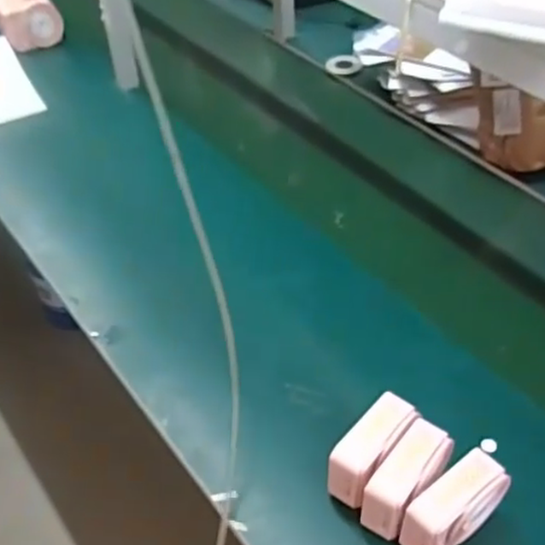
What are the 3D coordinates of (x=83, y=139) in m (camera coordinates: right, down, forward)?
(-0.413, -0.283, 1.579)

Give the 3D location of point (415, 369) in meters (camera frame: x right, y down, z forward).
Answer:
(0.212, 0.144, 0.986)

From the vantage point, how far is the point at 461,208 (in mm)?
1633

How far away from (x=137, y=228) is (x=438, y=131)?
0.673 metres

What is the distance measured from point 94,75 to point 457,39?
3.756 feet

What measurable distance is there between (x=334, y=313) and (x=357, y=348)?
76 millimetres

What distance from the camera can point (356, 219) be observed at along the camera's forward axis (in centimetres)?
125.4

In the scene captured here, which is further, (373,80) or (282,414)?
(373,80)

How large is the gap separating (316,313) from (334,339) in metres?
0.058

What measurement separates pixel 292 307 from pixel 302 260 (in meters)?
0.116

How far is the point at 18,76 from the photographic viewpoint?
1660 mm

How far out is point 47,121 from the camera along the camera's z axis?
1.588 meters

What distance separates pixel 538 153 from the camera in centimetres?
129.1

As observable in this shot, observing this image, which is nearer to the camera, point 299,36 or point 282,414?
point 282,414

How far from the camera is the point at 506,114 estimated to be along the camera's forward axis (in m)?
1.301

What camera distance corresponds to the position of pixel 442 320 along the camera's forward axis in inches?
41.26

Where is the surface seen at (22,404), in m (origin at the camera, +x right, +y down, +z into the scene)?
(-0.684, 0.366, 1.864)

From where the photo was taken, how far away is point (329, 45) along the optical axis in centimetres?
169.6

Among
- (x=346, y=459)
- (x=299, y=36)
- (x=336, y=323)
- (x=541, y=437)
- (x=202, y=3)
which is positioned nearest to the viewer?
(x=346, y=459)

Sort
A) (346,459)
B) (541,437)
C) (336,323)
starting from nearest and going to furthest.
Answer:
(346,459)
(541,437)
(336,323)

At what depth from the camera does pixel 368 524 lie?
0.763 m

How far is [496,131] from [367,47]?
413mm

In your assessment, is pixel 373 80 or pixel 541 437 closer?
pixel 541 437
